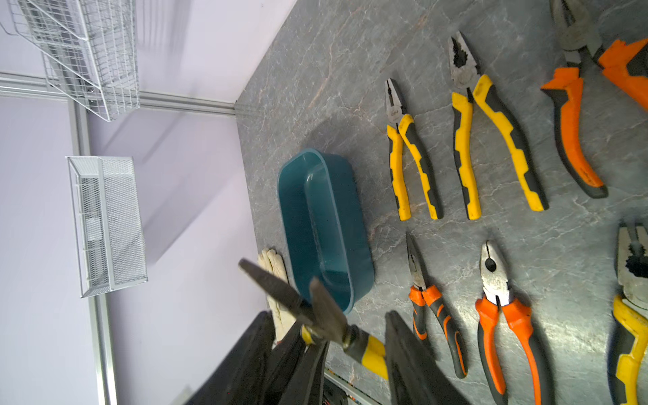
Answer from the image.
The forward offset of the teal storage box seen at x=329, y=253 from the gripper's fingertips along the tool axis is 28.3 cm.
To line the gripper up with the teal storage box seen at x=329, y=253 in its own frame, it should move 0.5 cm to the right and 19.9 cm down.
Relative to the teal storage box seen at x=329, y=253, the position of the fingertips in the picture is lower.
